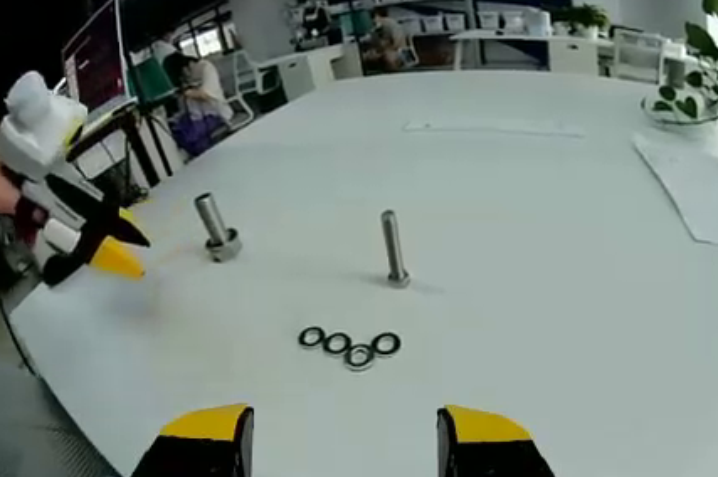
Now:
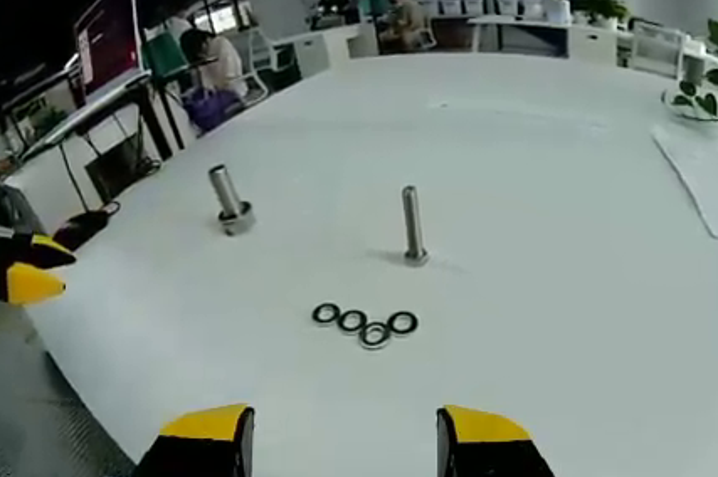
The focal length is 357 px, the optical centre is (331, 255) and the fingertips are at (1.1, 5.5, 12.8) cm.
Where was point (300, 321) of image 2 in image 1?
[287, 345]
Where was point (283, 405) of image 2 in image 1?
[274, 426]
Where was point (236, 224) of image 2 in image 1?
[223, 251]
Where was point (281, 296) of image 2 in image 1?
[269, 321]
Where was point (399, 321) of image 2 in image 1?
[383, 342]
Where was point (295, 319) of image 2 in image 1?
[282, 343]
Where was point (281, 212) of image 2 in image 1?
[267, 238]
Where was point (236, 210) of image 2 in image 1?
[222, 238]
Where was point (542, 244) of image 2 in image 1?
[522, 260]
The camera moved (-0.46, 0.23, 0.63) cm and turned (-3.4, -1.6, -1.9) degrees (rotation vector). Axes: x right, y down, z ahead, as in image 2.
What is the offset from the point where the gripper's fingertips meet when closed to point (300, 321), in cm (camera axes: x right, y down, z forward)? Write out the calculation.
Same point in image 1: (287, 345)
Lens distortion: small
Without the rotation = (287, 345) rotated by (3.4, 1.6, 1.9) degrees = (295, 321)
Parallax in x = 295 - 300 = -5 px, too small to triangulate
Estimated depth: about 24.0 cm
Right of the camera: about -2.2 cm
Down from the camera: about 4.6 cm
From the fingertips = (right, down, depth) - fingertips = (-2.2, 4.6, 24.0) - (1.1, 5.5, 12.8) = (-3.3, -0.9, 11.2) cm
Between the fingers? no
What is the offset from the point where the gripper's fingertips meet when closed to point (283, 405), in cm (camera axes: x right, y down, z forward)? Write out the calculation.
Same point in image 1: (274, 426)
Lens distortion: too large to triangulate
Estimated depth: about 19.1 cm
Right of the camera: about -2.8 cm
Down from the camera: about 8.7 cm
From the fingertips = (right, down, depth) - fingertips = (-2.8, 8.7, 19.1) - (1.1, 5.5, 12.8) = (-3.9, 3.2, 6.3) cm
Between the fingers? no
